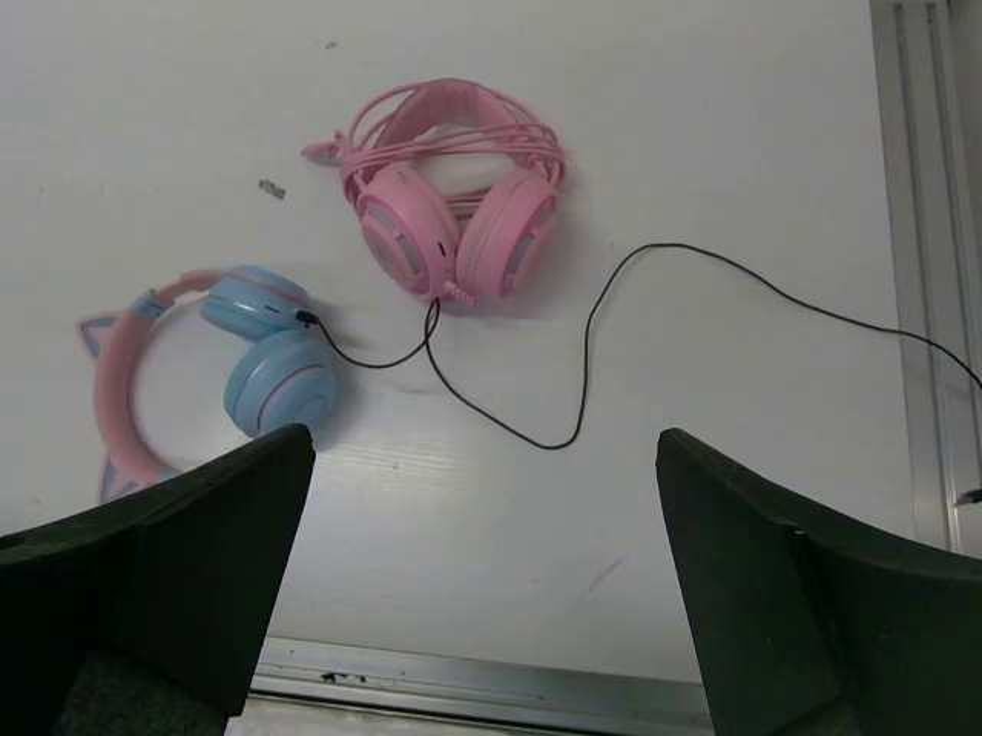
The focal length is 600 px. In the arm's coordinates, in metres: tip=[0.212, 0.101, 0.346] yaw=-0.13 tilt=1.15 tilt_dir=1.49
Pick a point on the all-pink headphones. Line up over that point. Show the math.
All-pink headphones: pixel (418, 241)
Going straight down, the gripper lands at: (547, 506)
Error right in the picture ≈ -0.085 m
Error up in the picture ≈ 0.179 m
Picture right, in the arm's axes = (cos(yaw), sin(yaw)) = (cos(-0.13), sin(-0.13)) = (0.992, -0.130)
Picture up, in the arm's axes = (-sin(yaw), cos(yaw)) = (0.130, 0.992)
Move = error right * picture right + error up * picture up = -0.085 * (0.992, -0.130) + 0.179 * (0.130, 0.992) = (-0.061, 0.189) m
New position = tip + move = (0.212, 0.101) + (-0.061, 0.189) = (0.151, 0.290) m
Length of the move = sqrt((-0.061)^2 + 0.189^2) = 0.199 m
Lined up before moving (within 0.02 m)? 0.199 >= 0.02, so no
